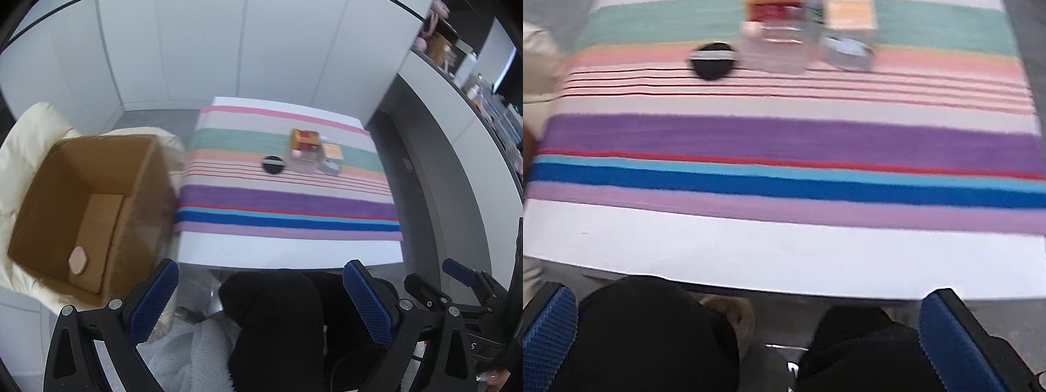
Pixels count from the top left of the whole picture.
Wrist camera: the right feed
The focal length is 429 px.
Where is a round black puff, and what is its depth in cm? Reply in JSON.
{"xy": [714, 61], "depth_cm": 46.9}
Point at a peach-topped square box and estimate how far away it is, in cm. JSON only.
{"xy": [850, 15], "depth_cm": 42.8}
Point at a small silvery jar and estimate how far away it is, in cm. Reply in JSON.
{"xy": [847, 51], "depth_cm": 42.7}
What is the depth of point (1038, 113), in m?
0.870
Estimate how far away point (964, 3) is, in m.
0.474
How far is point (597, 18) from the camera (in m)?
0.563
